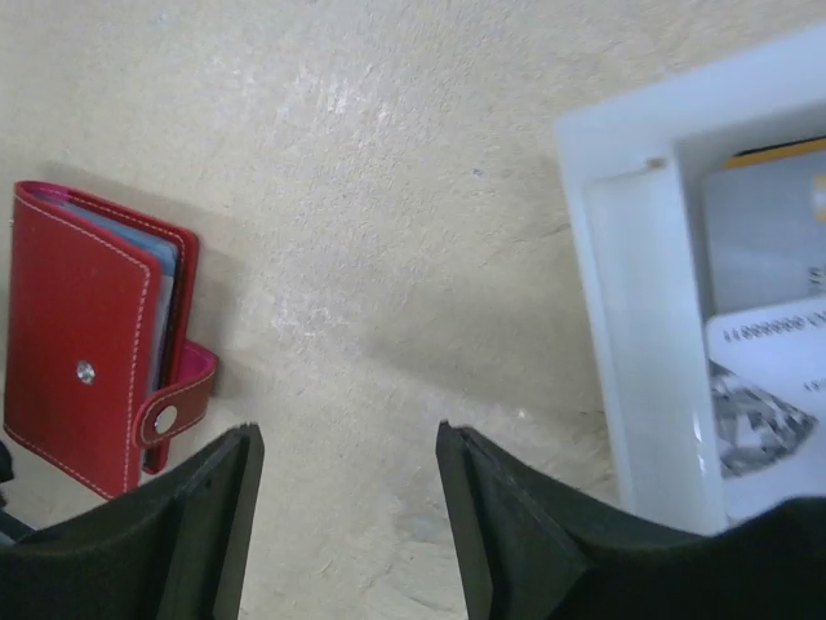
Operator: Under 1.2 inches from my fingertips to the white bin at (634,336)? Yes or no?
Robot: No.
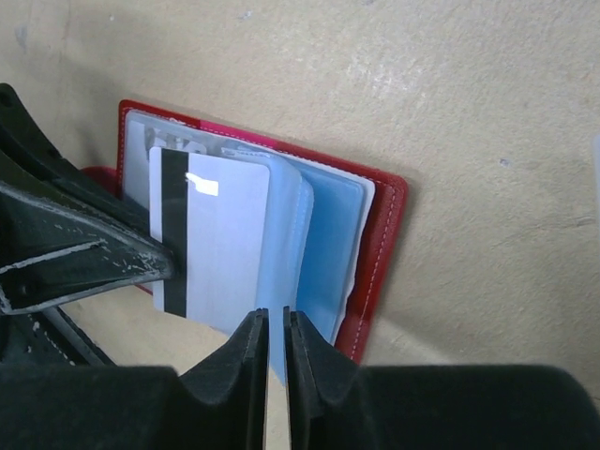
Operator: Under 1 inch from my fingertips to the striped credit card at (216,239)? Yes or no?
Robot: No.
